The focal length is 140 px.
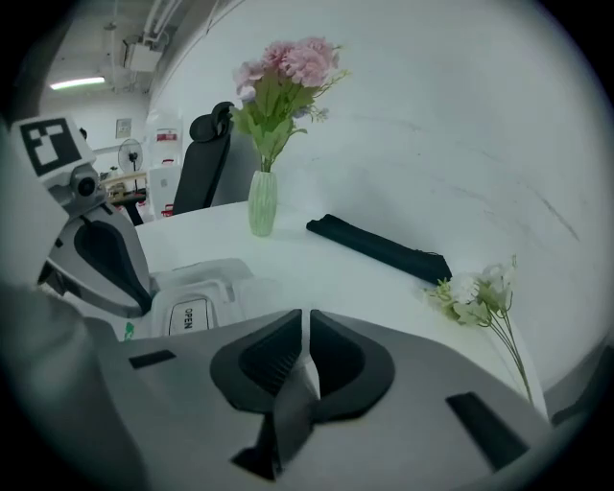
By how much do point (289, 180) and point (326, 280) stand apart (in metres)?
0.392

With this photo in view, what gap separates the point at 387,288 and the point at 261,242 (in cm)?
24.7

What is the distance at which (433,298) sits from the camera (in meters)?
0.199

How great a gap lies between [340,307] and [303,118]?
51.2 centimetres

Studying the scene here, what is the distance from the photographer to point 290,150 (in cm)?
43.8

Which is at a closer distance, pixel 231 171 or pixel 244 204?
pixel 244 204

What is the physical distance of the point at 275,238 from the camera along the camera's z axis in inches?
12.01

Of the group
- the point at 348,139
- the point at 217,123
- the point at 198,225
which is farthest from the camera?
the point at 217,123

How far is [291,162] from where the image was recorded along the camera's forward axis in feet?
1.483

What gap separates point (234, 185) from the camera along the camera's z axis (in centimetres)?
62.7

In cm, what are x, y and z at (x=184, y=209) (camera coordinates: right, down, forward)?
(-54.8, -15.0, 52.1)

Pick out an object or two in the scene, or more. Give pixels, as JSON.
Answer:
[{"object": "lid", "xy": [186, 317]}]

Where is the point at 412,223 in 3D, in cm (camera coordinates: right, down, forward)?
(27.3, -5.1, 33.2)

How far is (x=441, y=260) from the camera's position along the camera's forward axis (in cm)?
28.8

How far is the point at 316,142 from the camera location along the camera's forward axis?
38.5cm

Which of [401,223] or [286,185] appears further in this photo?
[286,185]

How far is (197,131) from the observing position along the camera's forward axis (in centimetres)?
48.9

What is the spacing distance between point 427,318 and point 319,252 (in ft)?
0.715
